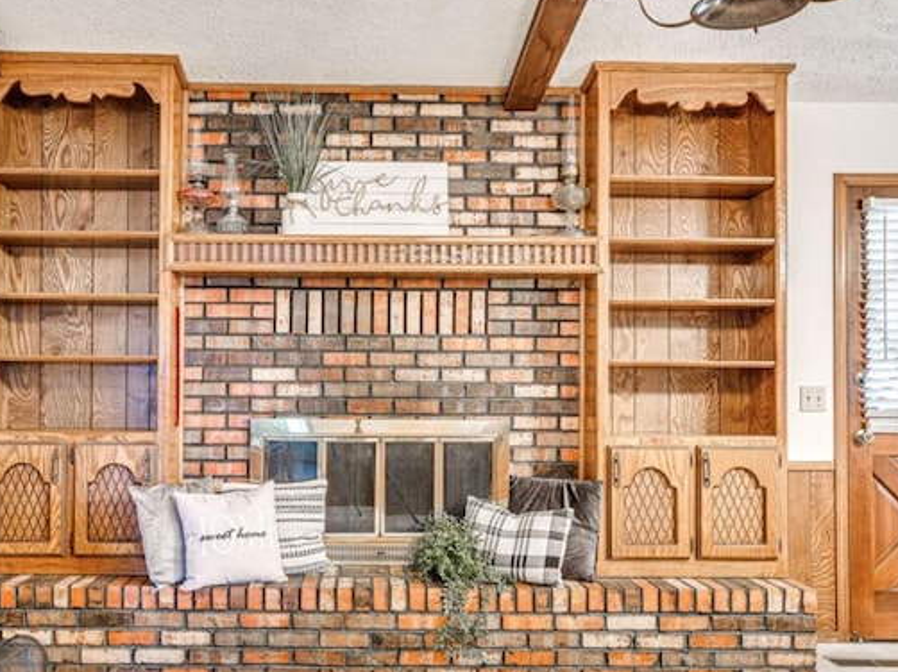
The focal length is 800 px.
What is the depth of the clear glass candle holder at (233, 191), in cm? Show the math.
Opposite edges: (234, 151), (225, 233)
True span ≈ 35.7 cm
Apparent span = √((234 - 225)² + (233 - 151)²) = 82 px
Depth = focal length × true span / apparent span = 800 × 35.7 / 82 = 348.3 cm
